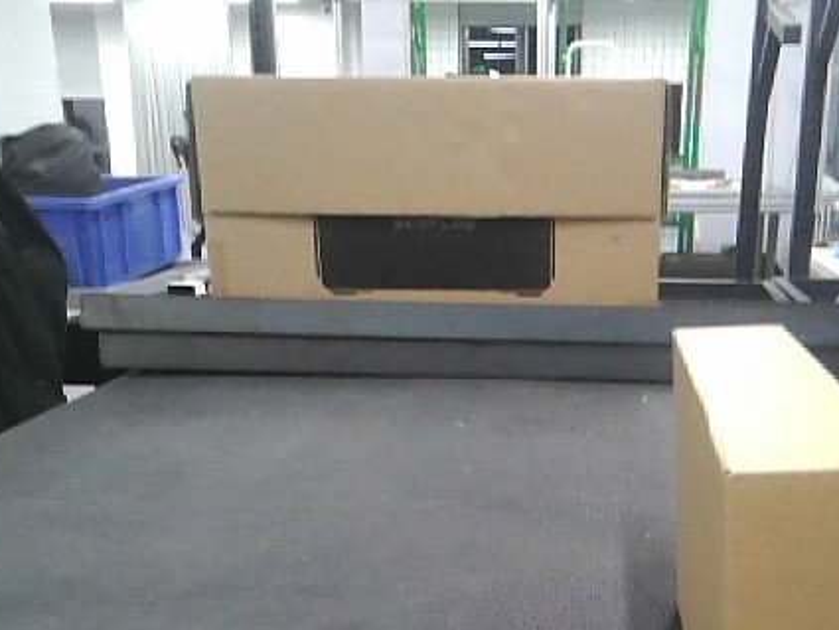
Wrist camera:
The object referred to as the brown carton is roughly 1.5ft long.
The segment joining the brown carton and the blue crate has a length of 2.9ft.
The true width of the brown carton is 0.7ft.
